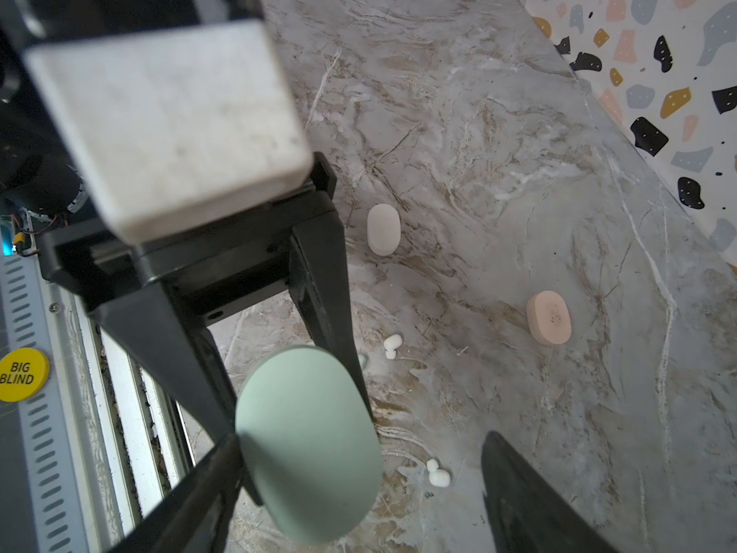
[request] Please determine how far apart the surface at (666, 251) and the surface at (710, 478) are.
[A] 10 in
[B] 7 in
[reply] [A] 10 in
[request] From where this photo was taken, how far away is the surface at (686, 496)?
[A] 14 in
[B] 8 in
[reply] [A] 14 in
[request] Need the closer of the surface at (702, 50) and the surface at (66, 435) to the camera.
[A] the surface at (66, 435)
[B] the surface at (702, 50)
[reply] [A] the surface at (66, 435)
[request] how much deeper in the frame is the surface at (442, 467) than the surface at (226, 306)
[A] 15 in
[B] 7 in
[reply] [B] 7 in
[request] checking depth order, the surface at (666, 251) or the surface at (710, 478) nearer the camera?
[A] the surface at (666, 251)
[B] the surface at (710, 478)
[reply] [B] the surface at (710, 478)
